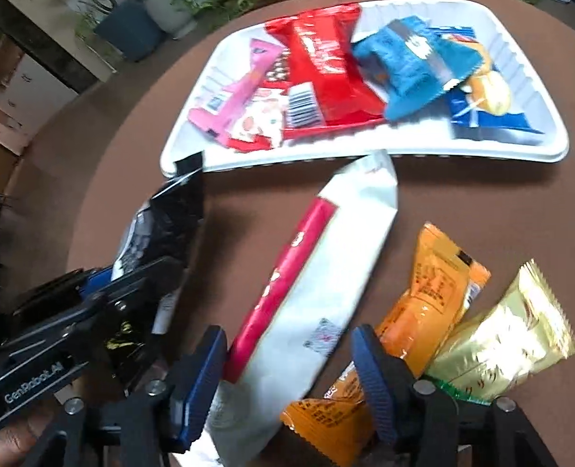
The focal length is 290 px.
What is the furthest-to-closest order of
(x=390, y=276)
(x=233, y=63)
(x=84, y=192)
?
1. (x=84, y=192)
2. (x=233, y=63)
3. (x=390, y=276)

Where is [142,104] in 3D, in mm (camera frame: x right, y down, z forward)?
(-206, -189, 353)

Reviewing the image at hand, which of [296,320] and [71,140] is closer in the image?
[296,320]

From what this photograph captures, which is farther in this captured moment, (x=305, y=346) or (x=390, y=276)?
(x=390, y=276)

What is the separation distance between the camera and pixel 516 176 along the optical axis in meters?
0.125

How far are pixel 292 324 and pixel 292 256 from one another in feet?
0.091

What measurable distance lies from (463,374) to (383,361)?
4.8 centimetres

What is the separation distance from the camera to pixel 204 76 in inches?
9.25

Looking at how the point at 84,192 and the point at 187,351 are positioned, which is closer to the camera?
the point at 187,351

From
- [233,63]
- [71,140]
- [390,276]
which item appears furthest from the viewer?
[71,140]

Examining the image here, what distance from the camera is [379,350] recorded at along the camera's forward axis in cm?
8.9

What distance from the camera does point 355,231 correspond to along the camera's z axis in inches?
4.83

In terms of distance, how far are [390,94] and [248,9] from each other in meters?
1.816

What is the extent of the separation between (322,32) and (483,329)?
18.5 centimetres

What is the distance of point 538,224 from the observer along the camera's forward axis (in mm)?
111

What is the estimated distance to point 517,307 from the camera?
0.312 feet

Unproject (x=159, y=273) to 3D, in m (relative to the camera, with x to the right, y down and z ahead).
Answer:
(-0.066, 0.020, 0.141)

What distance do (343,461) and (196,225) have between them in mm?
143

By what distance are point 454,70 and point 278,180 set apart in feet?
0.425

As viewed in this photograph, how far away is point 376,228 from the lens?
4.81 inches

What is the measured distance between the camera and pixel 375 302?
0.435ft

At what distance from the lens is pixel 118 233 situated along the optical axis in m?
0.241

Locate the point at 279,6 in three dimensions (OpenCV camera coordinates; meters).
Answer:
(-0.011, -0.318, 0.317)
